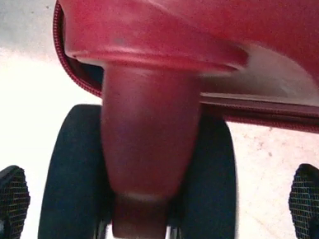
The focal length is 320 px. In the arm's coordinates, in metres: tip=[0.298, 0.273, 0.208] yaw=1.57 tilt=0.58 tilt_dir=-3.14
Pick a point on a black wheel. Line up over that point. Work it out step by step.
Black wheel: at (207, 194)
Going straight down, the gripper lands at: (158, 182)
Gap right in the picture ≈ 0.012 m
Gap up in the picture ≈ 0.002 m
Picture right, in the arm's axes = (cos(yaw), sin(yaw)) = (cos(1.57), sin(1.57)) = (0.001, 1.000)
Picture up, in the arm's axes = (-sin(yaw), cos(yaw)) = (-1.000, 0.001)
Move = gap right * picture right + gap up * picture up = 0.012 * (0.001, 1.000) + 0.002 * (-1.000, 0.001) = (-0.002, 0.012) m
Goal = tip + move = (0.298, 0.273) + (-0.002, 0.012) = (0.296, 0.285) m
Distance to move = sqrt((-0.002)^2 + 0.012^2) = 0.012 m
Lined up before moving (within 0.02 m)? 0.012 < 0.02, so yes
